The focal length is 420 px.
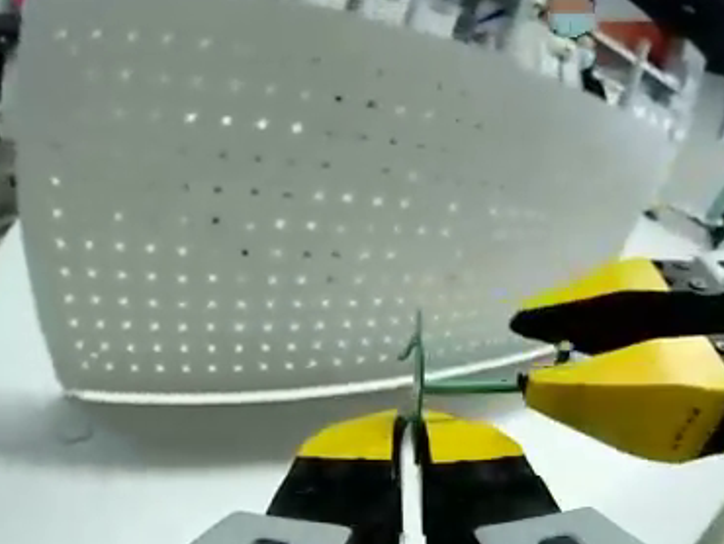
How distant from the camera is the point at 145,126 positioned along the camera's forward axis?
9.64 inches

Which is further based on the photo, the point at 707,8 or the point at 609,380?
the point at 707,8

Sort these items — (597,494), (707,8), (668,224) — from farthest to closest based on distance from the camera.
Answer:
(707,8) → (668,224) → (597,494)

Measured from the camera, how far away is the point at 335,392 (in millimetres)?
455

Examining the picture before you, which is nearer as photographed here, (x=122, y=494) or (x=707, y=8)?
(x=122, y=494)

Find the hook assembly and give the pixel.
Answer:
(421, 368)

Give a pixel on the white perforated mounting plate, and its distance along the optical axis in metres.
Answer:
(319,188), 0.318 metres

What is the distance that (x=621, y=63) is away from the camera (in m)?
2.806

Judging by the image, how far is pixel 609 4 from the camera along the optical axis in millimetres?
2851

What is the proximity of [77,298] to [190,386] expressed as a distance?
0.471ft

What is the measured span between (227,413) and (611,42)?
365.2cm

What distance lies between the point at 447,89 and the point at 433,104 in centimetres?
1.7

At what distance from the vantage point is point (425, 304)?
1.411 feet

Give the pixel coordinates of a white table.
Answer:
[65,503]

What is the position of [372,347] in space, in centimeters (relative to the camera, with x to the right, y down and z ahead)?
(1.0, 8.0, 43.7)

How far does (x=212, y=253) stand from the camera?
0.315 m

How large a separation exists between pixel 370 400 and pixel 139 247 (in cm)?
29.3

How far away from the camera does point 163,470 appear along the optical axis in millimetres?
316

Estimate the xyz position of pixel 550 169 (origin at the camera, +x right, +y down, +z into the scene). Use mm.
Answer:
(197, -104, 392)

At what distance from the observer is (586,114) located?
1.211ft
